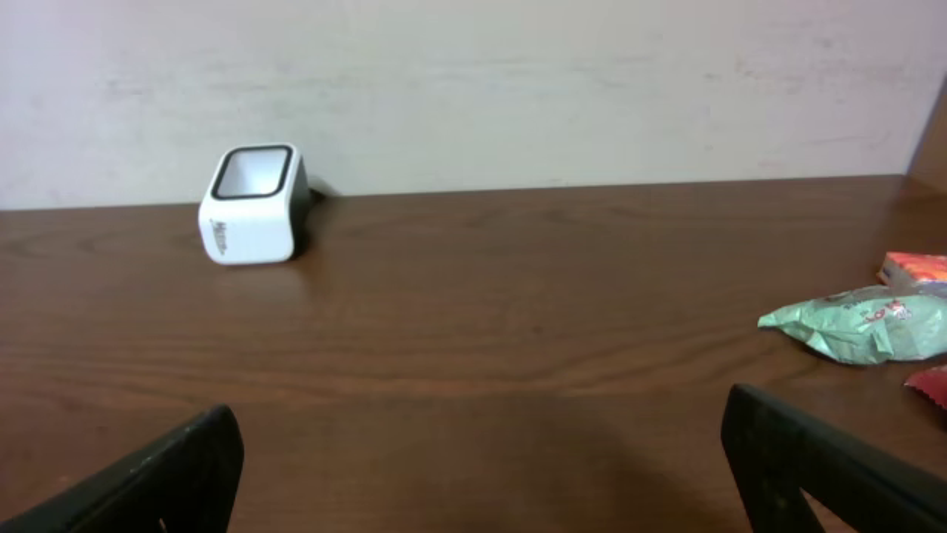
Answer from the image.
The TCP must translate sideways to align with the green packet, by 26.1 cm right.
To be level with the green packet, the gripper must still advance 19.3 cm.
